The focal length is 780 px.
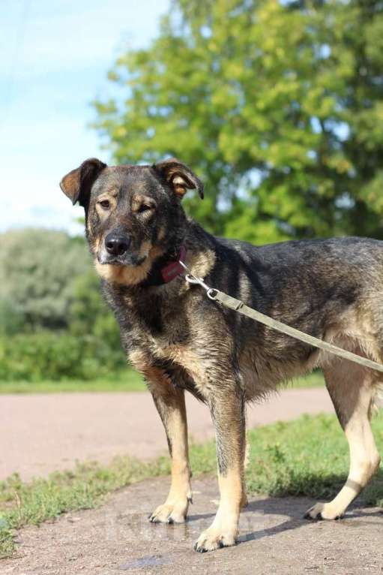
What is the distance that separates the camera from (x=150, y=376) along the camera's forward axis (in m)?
5.55

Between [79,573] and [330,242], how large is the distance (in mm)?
3067

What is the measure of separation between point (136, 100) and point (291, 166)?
5931mm

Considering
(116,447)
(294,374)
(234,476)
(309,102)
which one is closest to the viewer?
(234,476)

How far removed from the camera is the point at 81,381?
1841cm

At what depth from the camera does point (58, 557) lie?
4938 mm

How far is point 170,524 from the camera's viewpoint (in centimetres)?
570

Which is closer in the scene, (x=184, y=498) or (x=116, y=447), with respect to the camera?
(x=184, y=498)

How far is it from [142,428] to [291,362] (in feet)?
19.8

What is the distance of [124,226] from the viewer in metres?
4.88

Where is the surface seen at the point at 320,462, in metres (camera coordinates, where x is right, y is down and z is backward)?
(1.26, 1.70, -7.57)

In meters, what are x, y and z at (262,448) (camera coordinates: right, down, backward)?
(0.76, 1.72, -8.30)

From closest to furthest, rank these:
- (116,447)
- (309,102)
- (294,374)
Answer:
1. (294,374)
2. (116,447)
3. (309,102)

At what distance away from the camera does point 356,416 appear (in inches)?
244

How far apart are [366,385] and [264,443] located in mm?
2891

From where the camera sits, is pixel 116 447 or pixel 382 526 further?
pixel 116 447

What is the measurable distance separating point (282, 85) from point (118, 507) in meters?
19.8

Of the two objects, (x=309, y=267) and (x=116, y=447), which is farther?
(x=116, y=447)

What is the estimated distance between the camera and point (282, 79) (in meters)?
24.7

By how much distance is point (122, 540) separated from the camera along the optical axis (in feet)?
17.4

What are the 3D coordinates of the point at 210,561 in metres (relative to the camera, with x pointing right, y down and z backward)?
(0.12, 1.63, -4.64)

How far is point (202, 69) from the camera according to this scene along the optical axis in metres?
25.7

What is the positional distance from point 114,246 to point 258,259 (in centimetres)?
141
